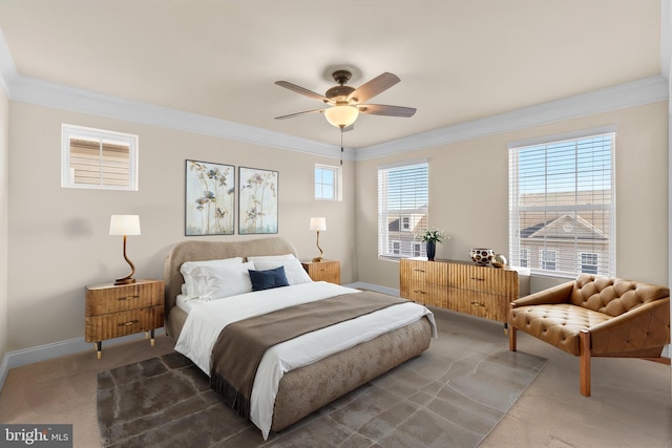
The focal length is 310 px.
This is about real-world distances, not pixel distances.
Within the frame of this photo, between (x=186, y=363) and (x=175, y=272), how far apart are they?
1.17 m

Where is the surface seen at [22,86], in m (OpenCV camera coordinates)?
(-3.06, -1.35, 3.08)

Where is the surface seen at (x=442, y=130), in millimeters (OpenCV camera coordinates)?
(1643, -1441, 4855)

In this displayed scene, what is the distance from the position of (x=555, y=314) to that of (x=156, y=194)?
4.64 metres

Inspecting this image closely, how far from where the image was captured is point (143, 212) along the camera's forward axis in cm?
382

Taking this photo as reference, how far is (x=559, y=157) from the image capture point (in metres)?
3.85

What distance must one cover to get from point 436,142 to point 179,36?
381cm

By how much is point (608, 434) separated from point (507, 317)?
5.93 ft

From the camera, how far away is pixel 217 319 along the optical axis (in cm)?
277

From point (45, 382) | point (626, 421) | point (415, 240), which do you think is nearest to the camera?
point (626, 421)

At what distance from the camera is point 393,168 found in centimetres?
566

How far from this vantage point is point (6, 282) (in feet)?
9.94

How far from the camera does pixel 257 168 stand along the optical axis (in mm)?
4855

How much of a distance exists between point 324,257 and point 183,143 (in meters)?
2.99

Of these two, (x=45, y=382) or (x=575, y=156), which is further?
(x=575, y=156)

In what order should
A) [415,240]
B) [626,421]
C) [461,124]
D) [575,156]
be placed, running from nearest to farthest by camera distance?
[626,421]
[575,156]
[461,124]
[415,240]

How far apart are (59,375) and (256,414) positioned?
2.18 m

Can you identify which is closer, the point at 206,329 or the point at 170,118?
the point at 206,329

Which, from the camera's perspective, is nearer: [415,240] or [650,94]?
[650,94]

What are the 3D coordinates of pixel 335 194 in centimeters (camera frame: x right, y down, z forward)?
(-1, -57, 610)

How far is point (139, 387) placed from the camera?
269 cm

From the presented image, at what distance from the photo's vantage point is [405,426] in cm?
219

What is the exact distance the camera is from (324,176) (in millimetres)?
5914
